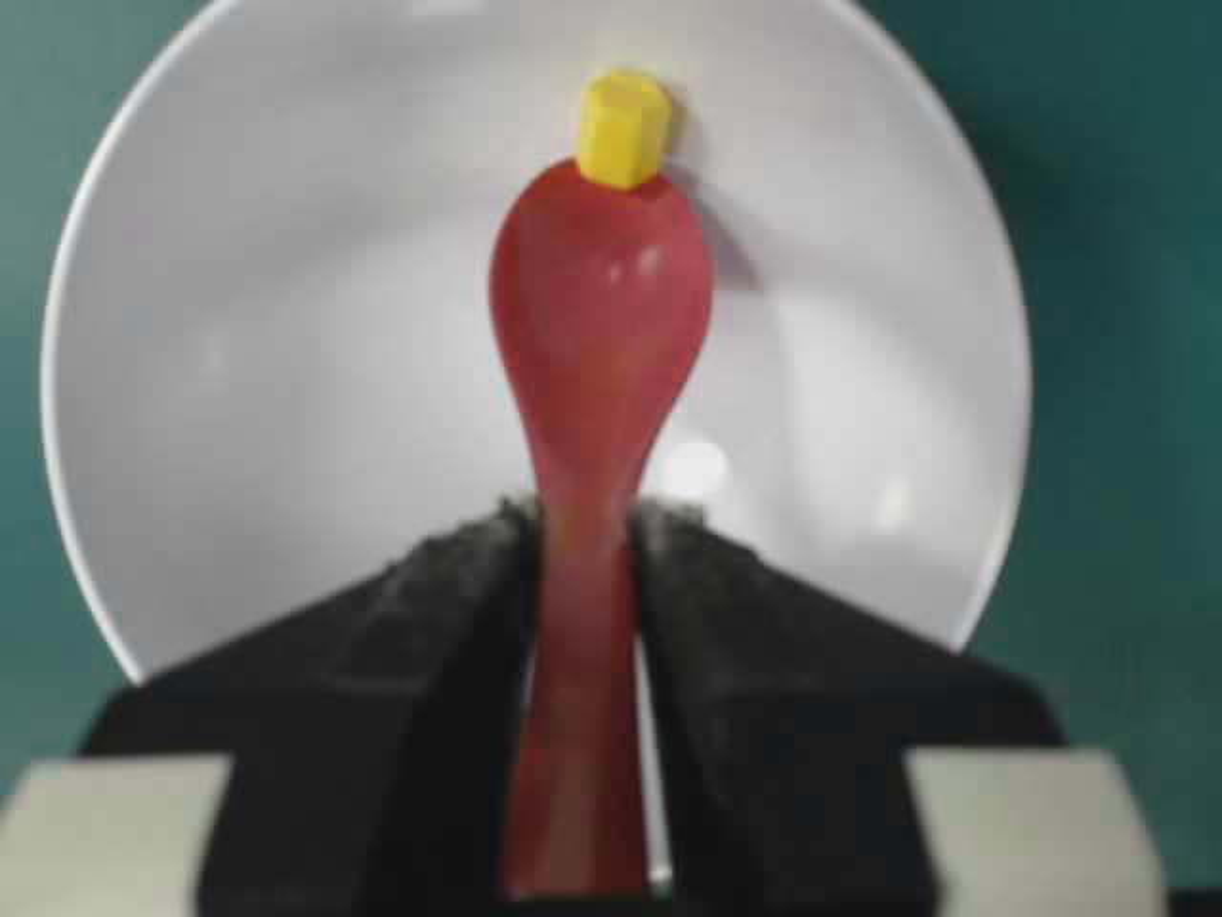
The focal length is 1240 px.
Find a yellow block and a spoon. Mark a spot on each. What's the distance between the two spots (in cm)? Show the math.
Yellow block: pixel (625, 106), depth ≈ 19.3 cm
Spoon: pixel (608, 276), depth ≈ 19.1 cm
Offset across the image ≈ 2.7 cm
Depth offset = 19.3 - 19.1 = 0.2 cm
Total distance = √(offset across the image² + depth offset²) = √(2.7² + 0.2²) = 2.7 cm
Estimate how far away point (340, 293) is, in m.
0.232
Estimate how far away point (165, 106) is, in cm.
19.2
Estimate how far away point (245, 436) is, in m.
0.226
